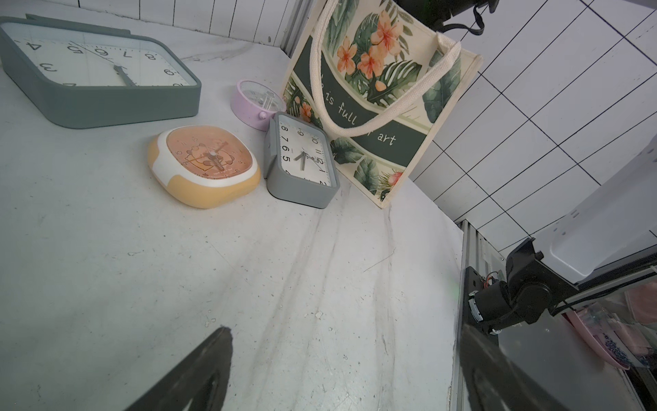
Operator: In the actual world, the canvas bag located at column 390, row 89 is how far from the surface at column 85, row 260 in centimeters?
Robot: Around 35.9 centimetres.
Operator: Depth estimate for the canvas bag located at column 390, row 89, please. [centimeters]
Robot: Around 32.3 centimetres.
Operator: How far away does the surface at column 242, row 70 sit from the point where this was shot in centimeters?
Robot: Around 47.1 centimetres.
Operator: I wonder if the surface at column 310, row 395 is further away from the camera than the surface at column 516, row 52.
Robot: No.
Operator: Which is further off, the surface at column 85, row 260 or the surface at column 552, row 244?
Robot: The surface at column 552, row 244.
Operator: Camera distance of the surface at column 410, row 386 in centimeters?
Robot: Around 26.1 centimetres.
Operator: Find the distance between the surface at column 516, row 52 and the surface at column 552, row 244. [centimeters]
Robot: Around 40.3 centimetres.
